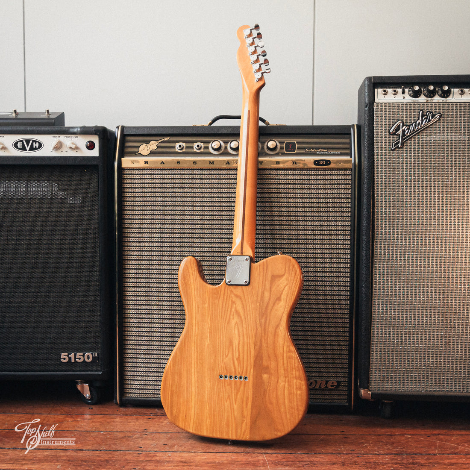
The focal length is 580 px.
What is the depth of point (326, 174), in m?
1.411
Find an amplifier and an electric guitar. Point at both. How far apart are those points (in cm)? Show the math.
Amplifier: at (202, 229), depth ≈ 142.9 cm
Electric guitar: at (239, 315), depth ≈ 127.6 cm
Difference in the image plane ≈ 21.2 cm
Depth difference = 142.9 − 127.6 = 15.3 cm
Straight-line distance = √(difference in the image plane² + depth difference²) = √(21.2² + 15.3²) = 26.1 cm
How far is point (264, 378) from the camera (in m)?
1.255
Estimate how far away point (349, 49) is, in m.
1.718
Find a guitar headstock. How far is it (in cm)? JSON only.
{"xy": [252, 56], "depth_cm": 139.2}
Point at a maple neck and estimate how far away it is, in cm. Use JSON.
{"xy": [247, 154], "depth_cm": 136.9}
